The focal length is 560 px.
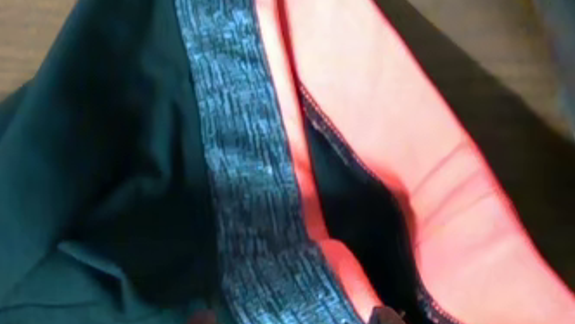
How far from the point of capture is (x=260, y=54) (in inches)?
8.97

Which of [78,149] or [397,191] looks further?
[78,149]

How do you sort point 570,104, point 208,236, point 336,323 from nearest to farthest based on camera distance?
point 570,104, point 336,323, point 208,236

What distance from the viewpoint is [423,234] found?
20.6 centimetres

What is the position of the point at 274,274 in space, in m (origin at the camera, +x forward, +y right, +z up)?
(0.196, -0.004, -0.039)

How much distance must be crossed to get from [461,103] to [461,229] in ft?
0.174

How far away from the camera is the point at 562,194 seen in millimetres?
211

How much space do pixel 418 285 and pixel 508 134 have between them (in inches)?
2.66

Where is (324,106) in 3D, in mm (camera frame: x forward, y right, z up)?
(228, 15, 23)

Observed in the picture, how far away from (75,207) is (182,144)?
0.170ft

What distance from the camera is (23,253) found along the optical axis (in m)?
0.237

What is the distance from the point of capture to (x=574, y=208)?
211 millimetres

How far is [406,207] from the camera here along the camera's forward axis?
213mm

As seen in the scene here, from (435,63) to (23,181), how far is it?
0.575ft

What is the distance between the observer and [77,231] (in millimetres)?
242

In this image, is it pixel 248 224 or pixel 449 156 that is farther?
pixel 248 224

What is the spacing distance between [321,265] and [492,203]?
61 millimetres

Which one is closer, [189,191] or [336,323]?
[336,323]

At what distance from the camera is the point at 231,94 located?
0.236m

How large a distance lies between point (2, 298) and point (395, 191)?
178mm

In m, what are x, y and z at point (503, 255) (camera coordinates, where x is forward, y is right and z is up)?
(0.185, 0.071, -0.031)

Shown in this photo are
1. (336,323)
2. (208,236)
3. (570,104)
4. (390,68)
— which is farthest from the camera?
(208,236)

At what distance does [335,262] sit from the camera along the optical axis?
7.46 inches
